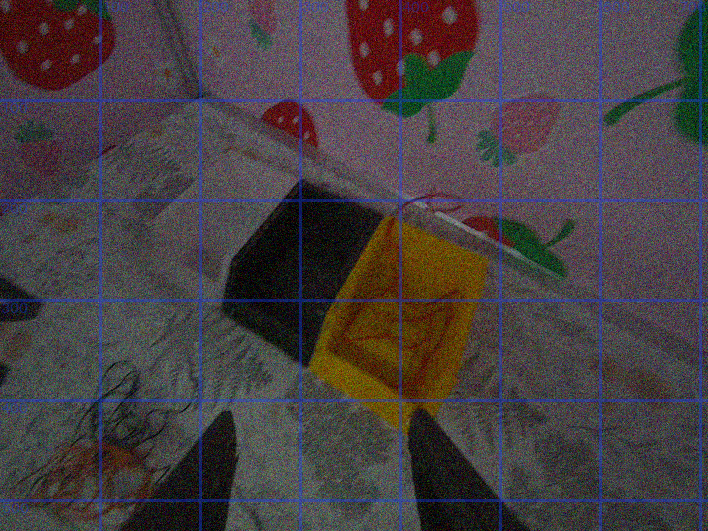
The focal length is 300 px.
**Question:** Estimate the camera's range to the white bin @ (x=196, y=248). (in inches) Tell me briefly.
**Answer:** From where the picture was taken, the white bin @ (x=196, y=248) is about 17 inches away.

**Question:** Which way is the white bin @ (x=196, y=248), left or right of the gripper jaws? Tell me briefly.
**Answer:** To line up with the white bin @ (x=196, y=248), the gripper must shift left.

